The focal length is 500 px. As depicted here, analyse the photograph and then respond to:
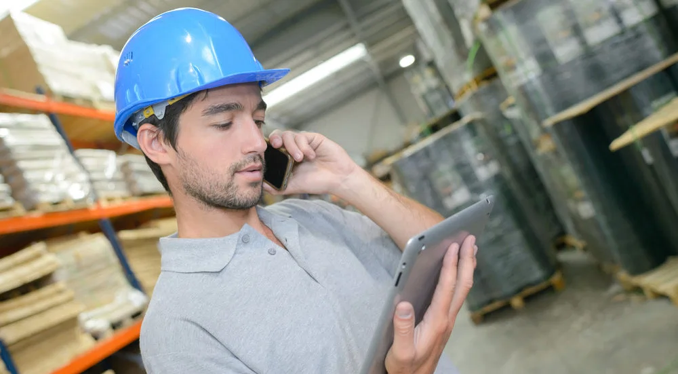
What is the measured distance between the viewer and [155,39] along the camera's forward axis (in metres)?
1.42

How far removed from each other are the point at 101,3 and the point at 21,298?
4216mm

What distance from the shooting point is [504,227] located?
4496 millimetres

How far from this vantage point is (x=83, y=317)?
9.61 ft

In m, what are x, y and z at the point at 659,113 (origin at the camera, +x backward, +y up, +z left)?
(-2.72, 0.40, -1.75)

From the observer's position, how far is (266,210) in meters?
1.58

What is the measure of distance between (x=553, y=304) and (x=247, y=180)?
3.97 metres

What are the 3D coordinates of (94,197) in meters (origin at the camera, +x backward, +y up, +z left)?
(-3.35, -0.07, 1.64)

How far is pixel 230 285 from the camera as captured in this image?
4.15 ft

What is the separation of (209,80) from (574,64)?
3030 millimetres

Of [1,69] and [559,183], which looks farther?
[559,183]

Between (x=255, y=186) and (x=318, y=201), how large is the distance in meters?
0.39

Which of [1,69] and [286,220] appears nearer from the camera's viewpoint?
[286,220]

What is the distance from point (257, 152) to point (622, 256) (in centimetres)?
332

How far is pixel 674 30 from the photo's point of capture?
134 inches

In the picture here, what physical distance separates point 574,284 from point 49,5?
603 cm

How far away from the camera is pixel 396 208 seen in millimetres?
1609

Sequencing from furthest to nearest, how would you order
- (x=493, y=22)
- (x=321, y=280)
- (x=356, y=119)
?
(x=356, y=119), (x=493, y=22), (x=321, y=280)

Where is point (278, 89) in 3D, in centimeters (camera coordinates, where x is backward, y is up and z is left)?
(-1079, 210, 130)

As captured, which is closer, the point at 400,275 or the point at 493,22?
the point at 400,275

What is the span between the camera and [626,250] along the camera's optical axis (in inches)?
144

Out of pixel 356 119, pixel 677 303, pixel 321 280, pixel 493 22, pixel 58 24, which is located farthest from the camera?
pixel 356 119

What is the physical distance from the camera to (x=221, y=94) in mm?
1412
